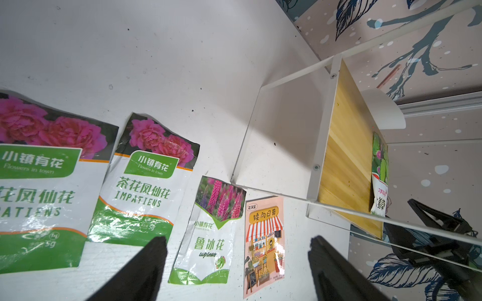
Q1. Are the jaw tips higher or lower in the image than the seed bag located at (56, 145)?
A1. Lower.

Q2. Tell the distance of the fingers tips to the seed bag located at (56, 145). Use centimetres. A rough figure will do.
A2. Roughly 21 centimetres.

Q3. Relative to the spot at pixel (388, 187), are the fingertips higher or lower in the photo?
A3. Lower.

